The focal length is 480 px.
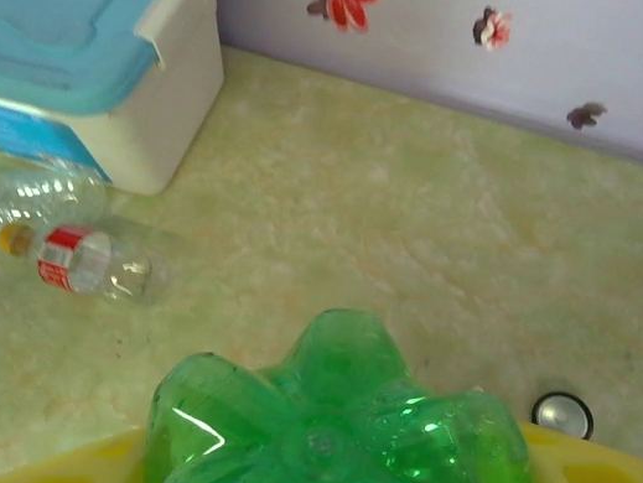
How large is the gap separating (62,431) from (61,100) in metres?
0.277

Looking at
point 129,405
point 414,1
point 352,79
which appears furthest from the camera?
point 352,79

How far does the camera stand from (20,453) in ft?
1.312

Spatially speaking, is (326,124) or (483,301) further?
(326,124)

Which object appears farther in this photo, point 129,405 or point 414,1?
point 414,1

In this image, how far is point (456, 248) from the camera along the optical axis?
19.16 inches

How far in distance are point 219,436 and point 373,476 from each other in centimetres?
2.3

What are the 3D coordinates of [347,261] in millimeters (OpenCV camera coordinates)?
(26, 21, 481)

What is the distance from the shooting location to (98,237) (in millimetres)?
441

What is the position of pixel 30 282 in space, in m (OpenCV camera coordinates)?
(-0.291, 0.041, 0.472)

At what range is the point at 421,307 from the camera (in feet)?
1.505

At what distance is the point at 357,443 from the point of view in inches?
2.69

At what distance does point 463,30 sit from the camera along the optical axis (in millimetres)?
502

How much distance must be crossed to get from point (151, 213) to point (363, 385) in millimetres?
471

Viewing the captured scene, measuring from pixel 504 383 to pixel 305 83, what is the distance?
1.311 ft

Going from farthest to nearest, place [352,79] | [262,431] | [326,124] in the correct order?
[352,79] > [326,124] > [262,431]

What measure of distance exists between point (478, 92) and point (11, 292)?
1.782ft

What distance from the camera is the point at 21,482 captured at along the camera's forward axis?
0.213ft

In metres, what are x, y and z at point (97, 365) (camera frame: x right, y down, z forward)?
(-0.206, 0.114, 0.435)

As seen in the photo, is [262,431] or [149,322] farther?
[149,322]

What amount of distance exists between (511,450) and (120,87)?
0.365 metres

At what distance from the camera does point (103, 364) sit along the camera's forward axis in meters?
0.435

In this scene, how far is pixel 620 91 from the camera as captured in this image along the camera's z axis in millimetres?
495
